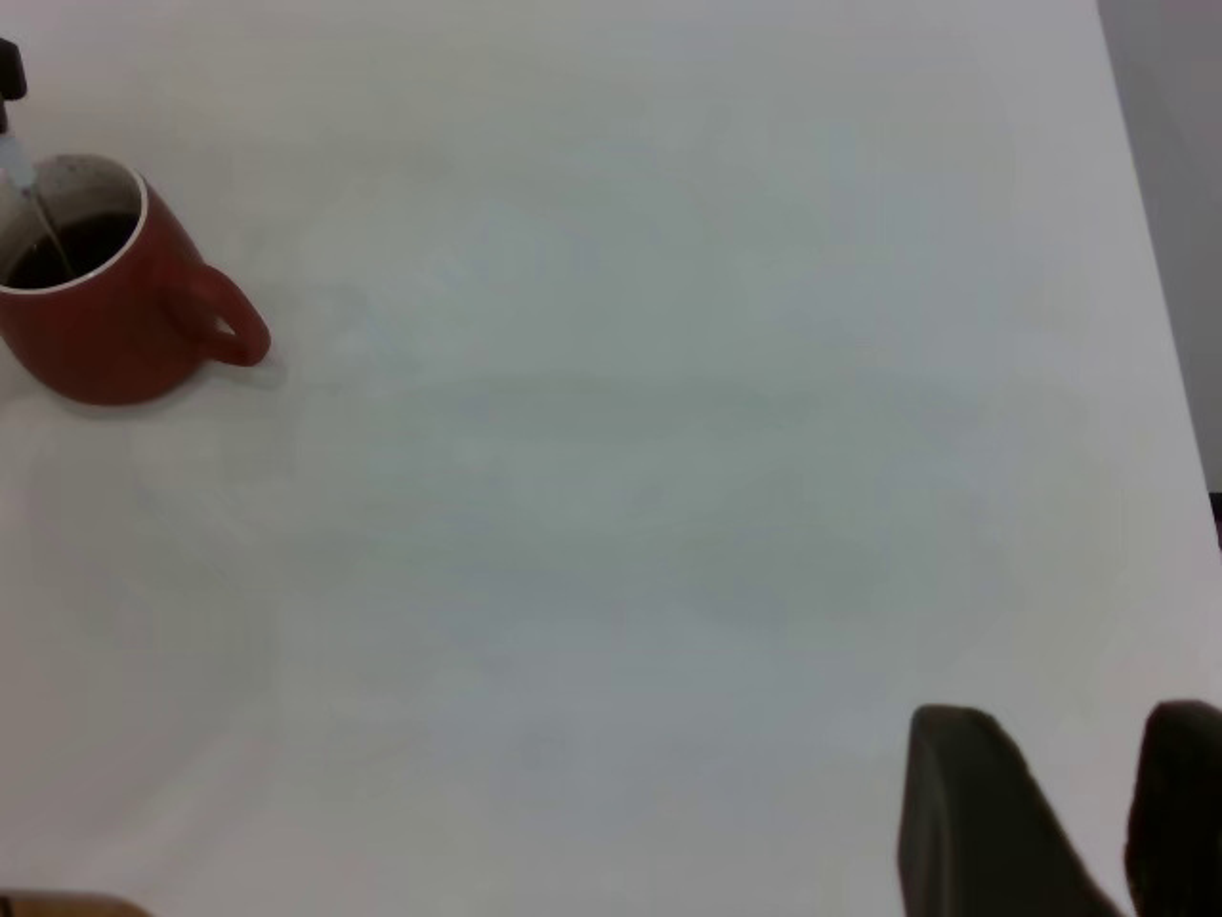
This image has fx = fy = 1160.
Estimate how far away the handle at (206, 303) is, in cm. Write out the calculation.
Actual size ≈ 6.2 cm
Endpoints: (174, 266), (257, 363)
Apparent size = √((257 − 174)² + (363 − 266)²) = 128 px
Distance = focal length × actual size ÷ apparent size = 1160 × 6.2 ÷ 128 = 56.2 cm
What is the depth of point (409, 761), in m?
0.48
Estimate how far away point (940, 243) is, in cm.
61.3
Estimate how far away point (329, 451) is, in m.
0.55
